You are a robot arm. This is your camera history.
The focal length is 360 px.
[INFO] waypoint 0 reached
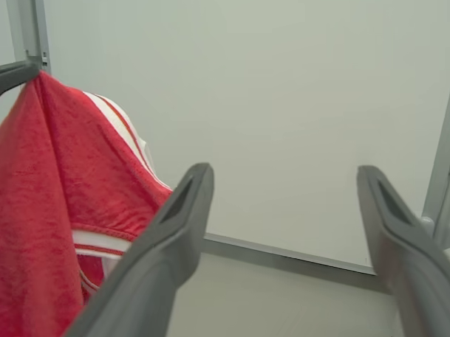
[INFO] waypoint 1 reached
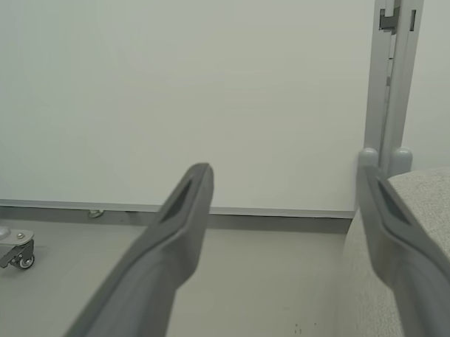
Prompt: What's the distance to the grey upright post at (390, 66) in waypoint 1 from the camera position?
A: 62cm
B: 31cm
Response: A

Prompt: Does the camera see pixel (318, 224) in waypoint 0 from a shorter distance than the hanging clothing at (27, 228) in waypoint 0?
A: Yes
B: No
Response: B

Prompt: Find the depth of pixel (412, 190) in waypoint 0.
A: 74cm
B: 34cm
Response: A

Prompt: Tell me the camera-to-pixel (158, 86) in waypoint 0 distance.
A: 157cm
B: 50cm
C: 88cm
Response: C

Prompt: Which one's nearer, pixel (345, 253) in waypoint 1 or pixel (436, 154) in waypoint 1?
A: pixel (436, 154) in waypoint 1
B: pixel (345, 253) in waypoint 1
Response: B

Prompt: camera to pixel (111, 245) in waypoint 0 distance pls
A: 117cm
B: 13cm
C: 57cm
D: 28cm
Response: D

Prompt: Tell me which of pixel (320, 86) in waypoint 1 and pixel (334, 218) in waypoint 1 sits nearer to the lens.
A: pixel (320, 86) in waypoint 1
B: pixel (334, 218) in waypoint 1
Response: A

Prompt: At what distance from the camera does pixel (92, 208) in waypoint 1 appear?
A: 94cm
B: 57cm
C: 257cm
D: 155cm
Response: A

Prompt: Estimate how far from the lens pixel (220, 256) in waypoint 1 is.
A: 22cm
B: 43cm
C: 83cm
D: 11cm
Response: C

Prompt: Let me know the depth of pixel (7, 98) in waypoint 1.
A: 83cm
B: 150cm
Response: A

